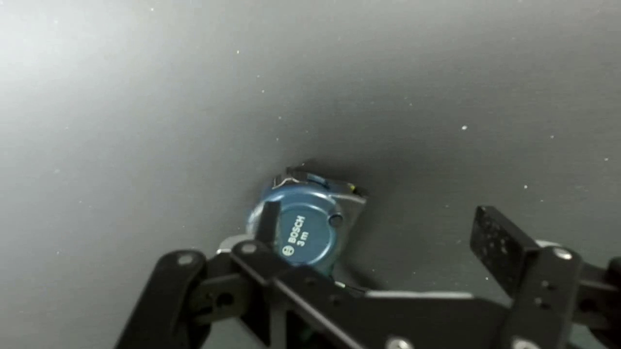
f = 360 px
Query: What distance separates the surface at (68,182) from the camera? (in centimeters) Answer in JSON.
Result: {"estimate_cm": 22.2}
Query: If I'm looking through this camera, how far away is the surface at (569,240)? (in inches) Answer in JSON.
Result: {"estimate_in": 9.6}
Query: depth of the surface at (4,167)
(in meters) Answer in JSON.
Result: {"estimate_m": 0.217}
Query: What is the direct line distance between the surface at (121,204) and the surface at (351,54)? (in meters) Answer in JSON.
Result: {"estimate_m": 0.170}
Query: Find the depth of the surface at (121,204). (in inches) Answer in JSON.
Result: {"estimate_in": 9.0}
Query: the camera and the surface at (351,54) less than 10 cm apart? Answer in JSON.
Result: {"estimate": false}
